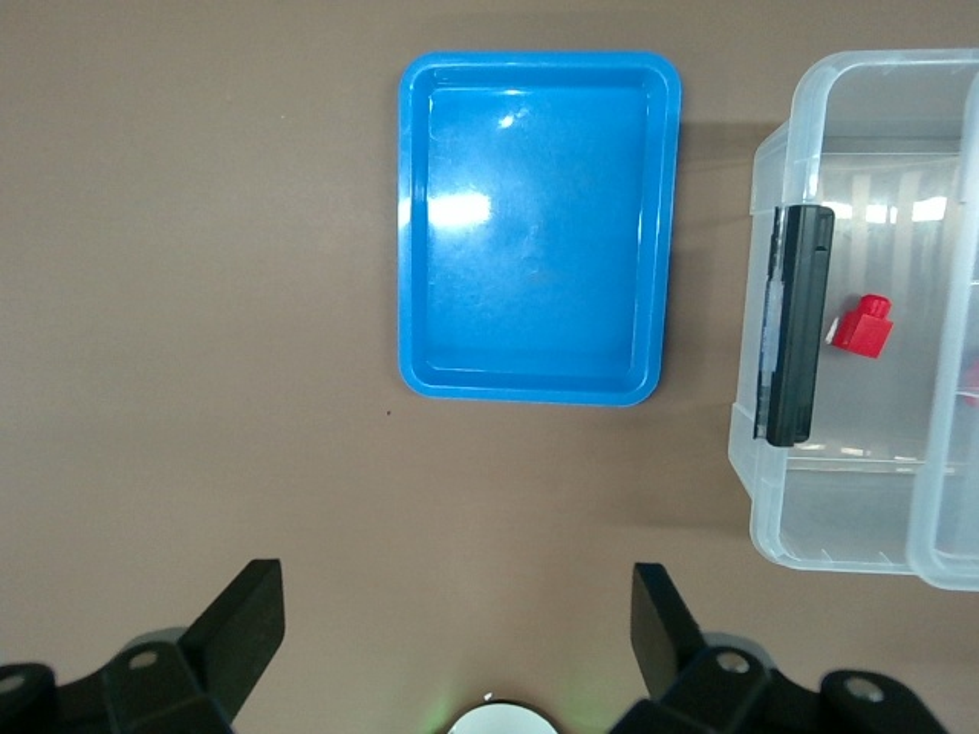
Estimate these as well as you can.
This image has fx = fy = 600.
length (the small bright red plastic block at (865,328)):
5.8cm
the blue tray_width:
26.5cm
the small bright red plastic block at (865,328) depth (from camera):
55.5cm
